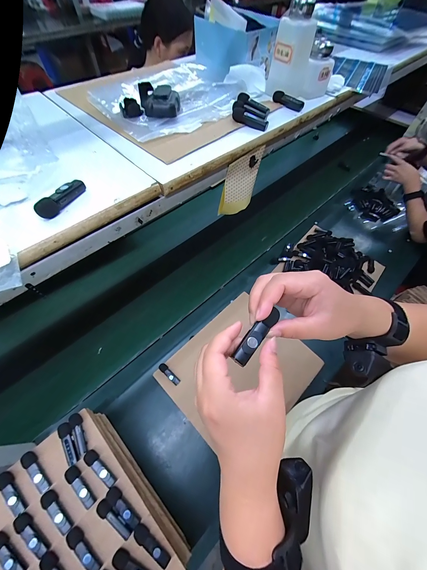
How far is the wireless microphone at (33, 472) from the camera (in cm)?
36.2
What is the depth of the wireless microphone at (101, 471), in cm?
37.7
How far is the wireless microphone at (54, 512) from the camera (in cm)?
34.7
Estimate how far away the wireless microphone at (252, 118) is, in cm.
39.8
